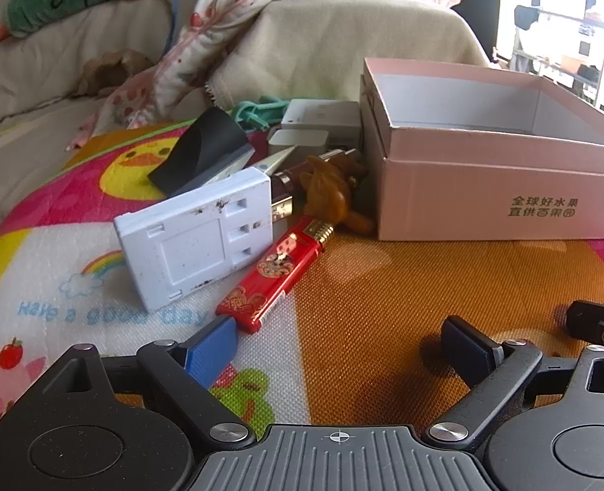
I need to know which is nearer the camera, the pink box at pixel (512,184) or the spot at (561,334).
Answer: The spot at (561,334) is in front.
Which one is closer up, the spot at (168,38) or the spot at (590,202)?
Answer: The spot at (590,202).
Quick one: depth of the spot at (63,117)? Measure in millimeters.
Answer: About 711mm from the camera.
How far does the camera sit from the spot at (428,398)? Measure in millimeters.
Answer: Close to 130mm.
what is distance between the pink box at pixel (512,184) and the spot at (603,200)
Measure in millimeters.
Answer: It comes to 74mm.
Please tell me the depth of the spot at (494,185) as seen from the camera. Measure in millimeters.
Answer: Its depth is about 178mm.
